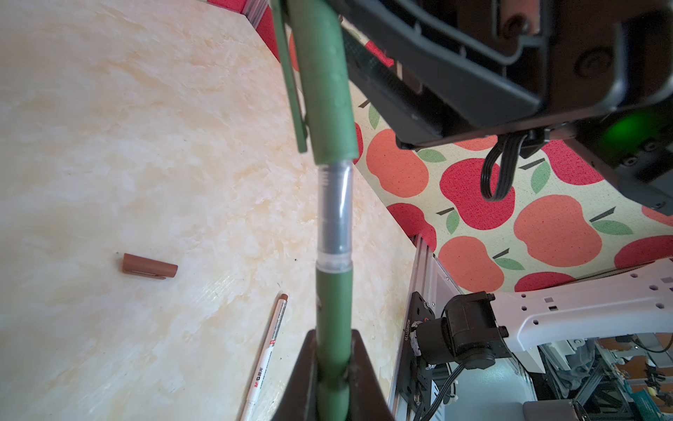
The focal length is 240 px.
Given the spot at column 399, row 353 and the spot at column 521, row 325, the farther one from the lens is the spot at column 399, row 353.
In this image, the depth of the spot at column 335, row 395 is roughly 7.3cm.
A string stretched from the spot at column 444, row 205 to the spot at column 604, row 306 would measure 37.3cm.
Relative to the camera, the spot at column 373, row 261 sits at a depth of 47.0cm.
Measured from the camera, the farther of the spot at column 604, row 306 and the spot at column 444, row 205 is the spot at column 444, row 205.
